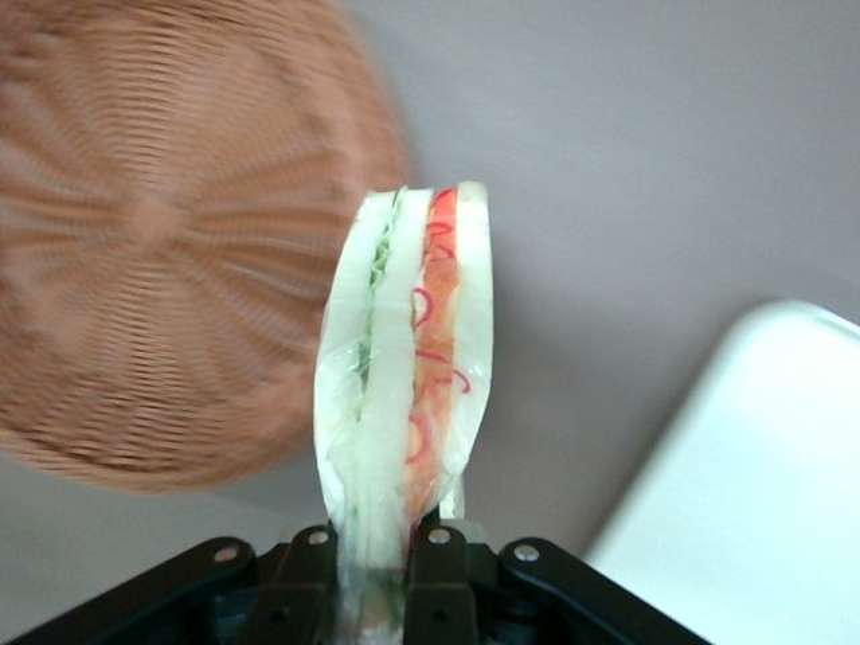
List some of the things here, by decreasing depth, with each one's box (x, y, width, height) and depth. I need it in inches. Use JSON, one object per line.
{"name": "white plastic tray", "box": [587, 302, 273, 343], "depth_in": 12.0}
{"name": "brown wicker basket", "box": [0, 0, 407, 493], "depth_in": 11.3}

